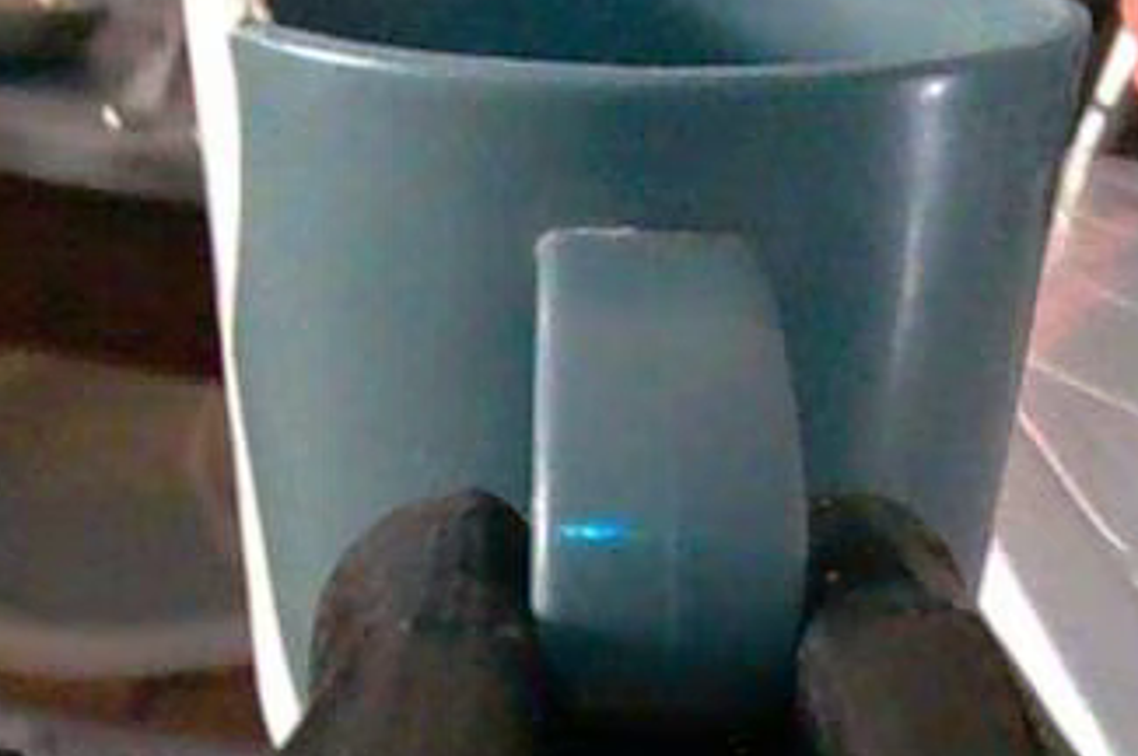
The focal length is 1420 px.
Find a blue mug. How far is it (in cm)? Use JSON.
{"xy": [639, 243], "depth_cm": 9.4}
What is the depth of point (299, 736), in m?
0.072
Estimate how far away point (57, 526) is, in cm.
99.5
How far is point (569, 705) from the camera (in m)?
0.078
